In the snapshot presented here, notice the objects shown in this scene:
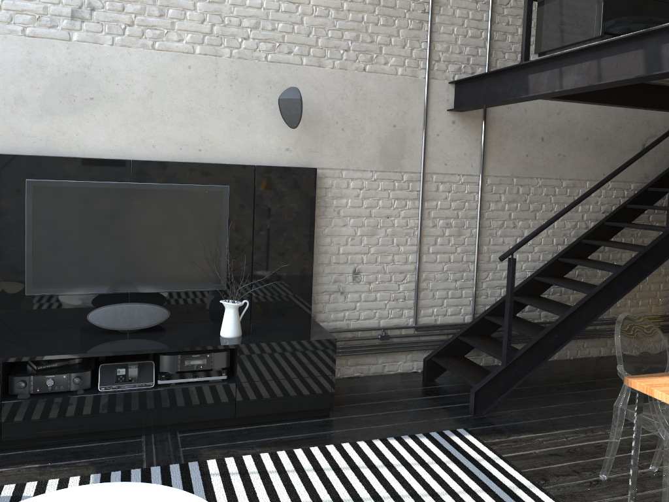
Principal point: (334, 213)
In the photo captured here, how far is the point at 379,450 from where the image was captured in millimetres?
3537

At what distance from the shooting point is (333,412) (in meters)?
4.09

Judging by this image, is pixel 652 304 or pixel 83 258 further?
pixel 652 304

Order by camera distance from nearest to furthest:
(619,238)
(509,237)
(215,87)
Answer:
(215,87), (509,237), (619,238)

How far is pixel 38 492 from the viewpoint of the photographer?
293cm

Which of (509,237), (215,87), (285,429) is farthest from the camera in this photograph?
(509,237)

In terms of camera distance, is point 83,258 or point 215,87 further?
point 215,87

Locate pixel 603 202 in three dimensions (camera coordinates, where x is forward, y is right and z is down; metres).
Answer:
(5.55, 2.58, -0.11)

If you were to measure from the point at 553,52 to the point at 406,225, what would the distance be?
69.8 inches

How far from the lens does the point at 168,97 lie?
4.16 m

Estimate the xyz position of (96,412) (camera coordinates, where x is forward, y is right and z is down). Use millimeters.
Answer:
(3502, -1442, 1207)

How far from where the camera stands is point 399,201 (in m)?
4.84

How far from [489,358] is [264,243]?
7.81 feet

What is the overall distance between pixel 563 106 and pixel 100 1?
156 inches

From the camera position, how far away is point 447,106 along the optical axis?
4910 millimetres

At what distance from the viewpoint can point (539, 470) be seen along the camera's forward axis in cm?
338

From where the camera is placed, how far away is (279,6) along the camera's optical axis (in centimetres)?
438

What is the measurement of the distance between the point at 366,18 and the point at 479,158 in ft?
5.05

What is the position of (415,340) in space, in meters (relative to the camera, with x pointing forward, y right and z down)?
(4.95, 0.70, 1.09)

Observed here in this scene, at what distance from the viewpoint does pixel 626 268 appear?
452 centimetres

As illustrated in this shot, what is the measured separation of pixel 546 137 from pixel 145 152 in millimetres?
3485

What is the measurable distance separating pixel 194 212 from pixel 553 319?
137 inches

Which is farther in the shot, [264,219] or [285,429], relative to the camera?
[264,219]
